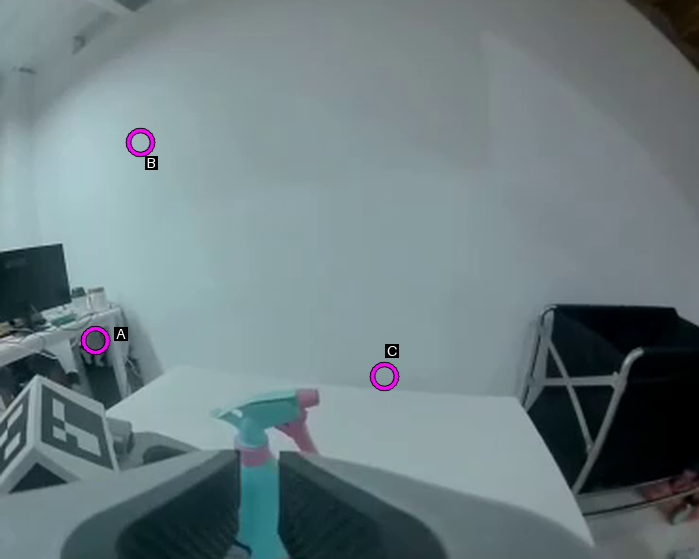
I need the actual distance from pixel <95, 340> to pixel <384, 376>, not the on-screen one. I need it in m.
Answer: Somewhere around 1.63 metres.
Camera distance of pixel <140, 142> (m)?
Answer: It's about 1.19 metres away.
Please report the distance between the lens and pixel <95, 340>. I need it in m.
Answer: It's roughly 1.20 metres from the lens.
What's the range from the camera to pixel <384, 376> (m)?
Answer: It's roughly 1.29 metres from the lens.
